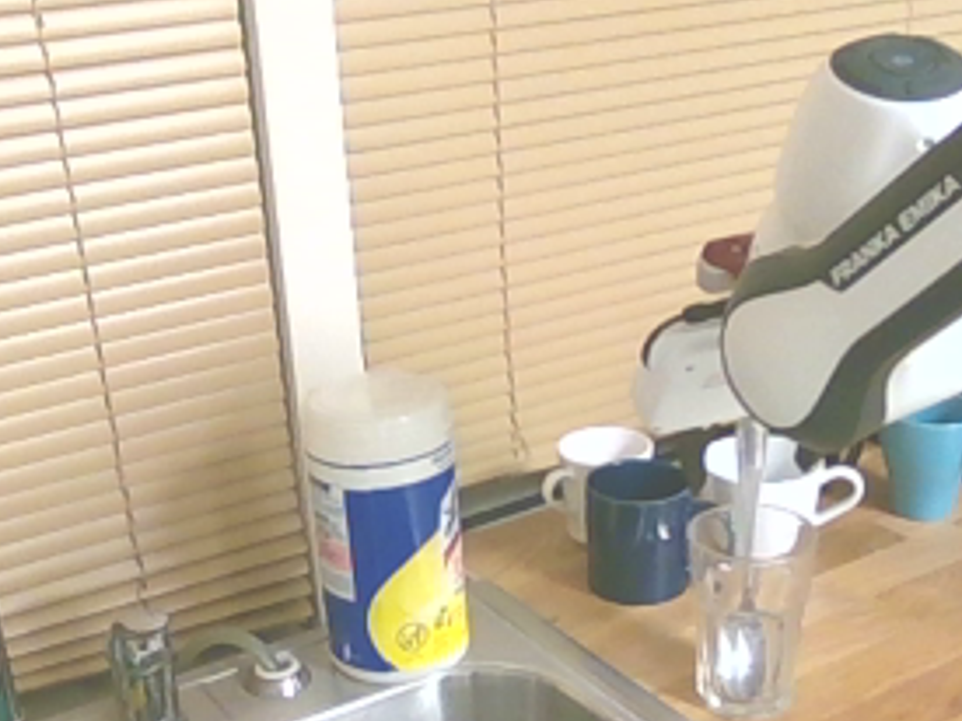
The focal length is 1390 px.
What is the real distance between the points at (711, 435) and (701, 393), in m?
0.061
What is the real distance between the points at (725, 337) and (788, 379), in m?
0.164
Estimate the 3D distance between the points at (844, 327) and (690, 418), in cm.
24.0
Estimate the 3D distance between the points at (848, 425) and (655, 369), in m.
0.195
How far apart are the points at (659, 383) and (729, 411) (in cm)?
6.2
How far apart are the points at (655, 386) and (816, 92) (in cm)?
20.0
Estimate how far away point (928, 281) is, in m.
0.574
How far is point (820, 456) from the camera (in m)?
0.950
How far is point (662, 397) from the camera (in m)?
0.831
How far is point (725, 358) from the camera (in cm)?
81.6
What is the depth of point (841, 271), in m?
0.611
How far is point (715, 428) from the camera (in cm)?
88.6
